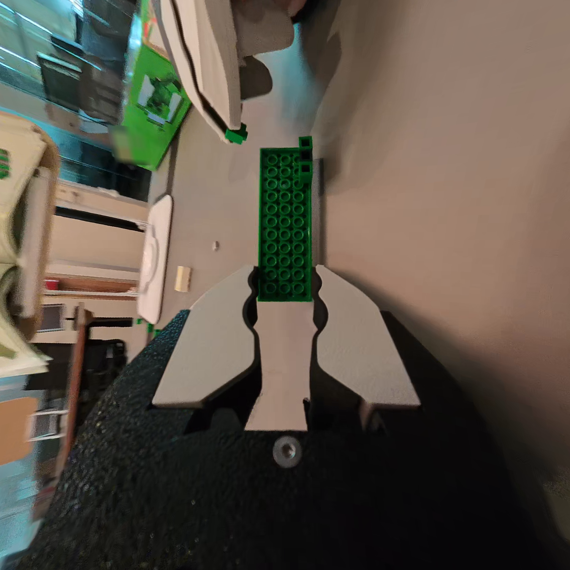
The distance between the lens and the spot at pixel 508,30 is 8.7 centimetres.
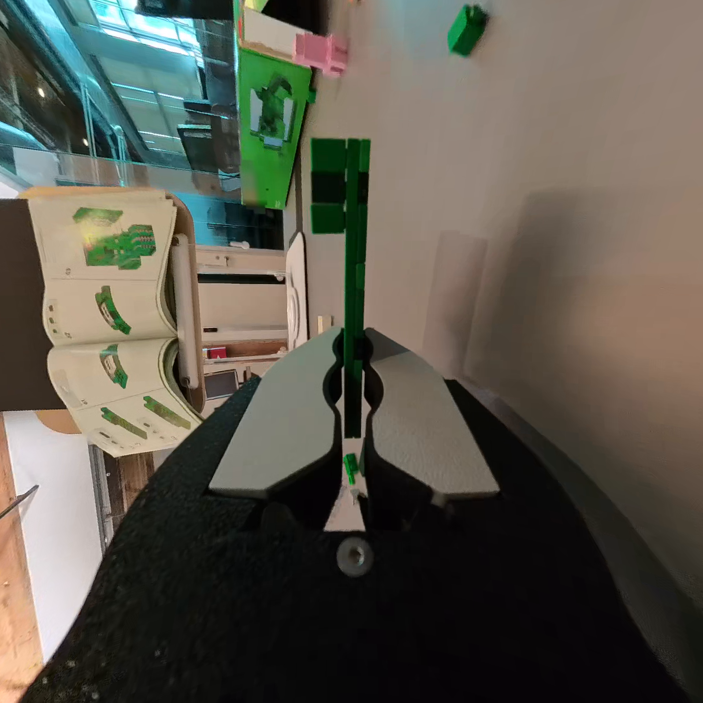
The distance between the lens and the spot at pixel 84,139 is 411.4 centimetres.
